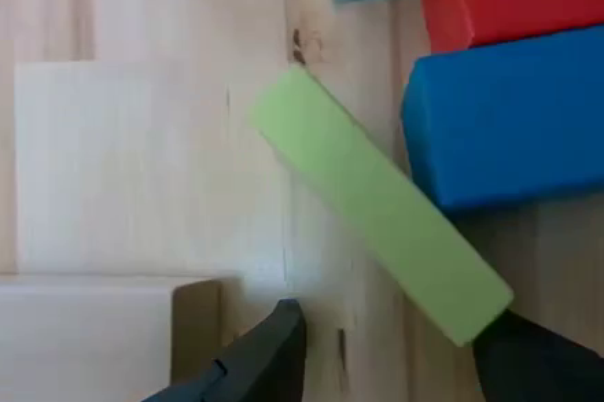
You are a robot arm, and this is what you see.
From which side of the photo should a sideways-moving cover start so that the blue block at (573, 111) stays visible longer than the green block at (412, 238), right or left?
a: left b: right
a
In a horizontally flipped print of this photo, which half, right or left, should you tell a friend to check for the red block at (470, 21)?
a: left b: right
a
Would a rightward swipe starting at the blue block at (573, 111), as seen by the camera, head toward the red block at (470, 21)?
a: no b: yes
a
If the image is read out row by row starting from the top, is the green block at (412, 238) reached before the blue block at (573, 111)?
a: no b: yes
a
